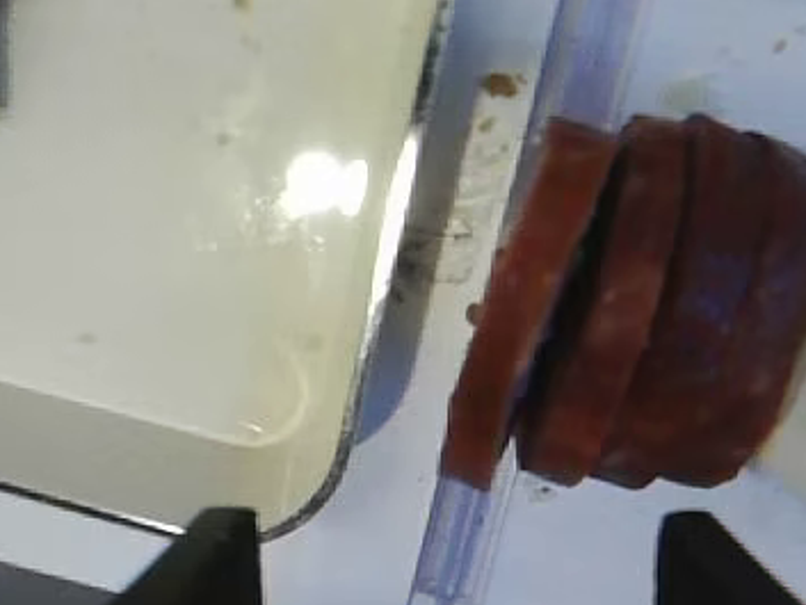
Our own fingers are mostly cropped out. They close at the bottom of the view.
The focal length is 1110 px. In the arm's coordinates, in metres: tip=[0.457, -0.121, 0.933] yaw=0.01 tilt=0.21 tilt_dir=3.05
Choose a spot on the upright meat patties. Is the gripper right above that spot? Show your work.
Upright meat patties: pixel (661, 311)
Spot straight below the gripper: (528, 393)
Gap right in the image ≈ 0.018 m
Gap up in the image ≈ 0.013 m
Image right, in the arm's axes = (cos(yaw), sin(yaw)) = (cos(0.01), sin(0.01)) = (1.000, 0.010)
Image up, in the arm's axes = (-sin(yaw), cos(yaw)) = (-0.010, 1.000)
Move = gap right × image right + gap up × image up = 0.018 × (1.000, 0.010) + 0.013 × (-0.010, 1.000) = (0.018, 0.013) m
Target = tip + move = (0.457, -0.121) + (0.018, 0.013) = (0.475, -0.108) m
Distance to move = √(0.018² + 0.013²) = 0.022 m
Lined up (within 0.02 m)? 0.022 ≥ 0.02, so no
